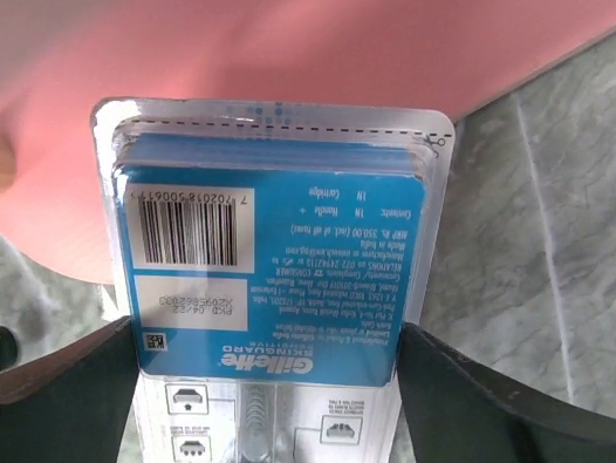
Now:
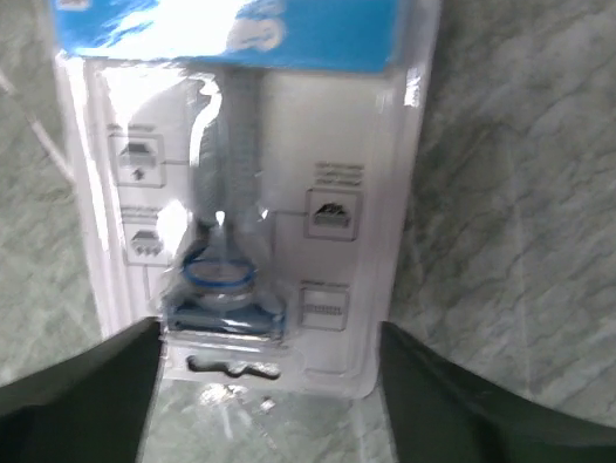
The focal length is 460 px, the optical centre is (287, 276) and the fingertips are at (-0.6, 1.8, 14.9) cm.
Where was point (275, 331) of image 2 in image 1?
out of view
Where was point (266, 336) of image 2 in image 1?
out of view
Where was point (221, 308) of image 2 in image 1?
out of view
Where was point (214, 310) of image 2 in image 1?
out of view
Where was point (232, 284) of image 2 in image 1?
out of view
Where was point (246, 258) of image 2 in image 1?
out of view
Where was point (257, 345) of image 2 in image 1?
out of view
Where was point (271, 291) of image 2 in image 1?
out of view
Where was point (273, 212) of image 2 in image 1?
[295, 428]
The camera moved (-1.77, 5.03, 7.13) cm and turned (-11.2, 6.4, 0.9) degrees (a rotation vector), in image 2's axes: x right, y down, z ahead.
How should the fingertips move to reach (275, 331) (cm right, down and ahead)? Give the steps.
Same point in image 1: out of view, so can't triangulate
Depth by eye ≈ 15.8 cm
Right of the camera = (x − centre x) × depth / focal length = (275 − 287) × 15.8 / 460 = -0.4 cm
Down from the camera = (y − centre y) × depth / focal length = (331 − 276) × 15.8 / 460 = 1.9 cm
From the fingertips = (right, down, depth) − fingertips = (-0.4, 1.9, 15.8) − (-0.6, 1.8, 14.9) = (0.2, 0.1, 0.9) cm
Would closing now pinch that exact spot? yes
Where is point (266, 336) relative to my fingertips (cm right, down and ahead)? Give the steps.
Same point in image 1: out of view, so can't triangulate
Depth by eye ≈ 16.0 cm
Right of the camera = (x − centre x) × depth / focal length = (266 − 287) × 16.0 / 460 = -0.7 cm
Down from the camera = (y − centre y) × depth / focal length = (336 − 276) × 16.0 / 460 = 2.1 cm
From the fingertips = (right, down, depth) − fingertips = (-0.7, 2.1, 16.0) − (-0.6, 1.8, 14.9) = (-0.1, 0.3, 1.1) cm
Would closing now pinch that exact spot? maybe
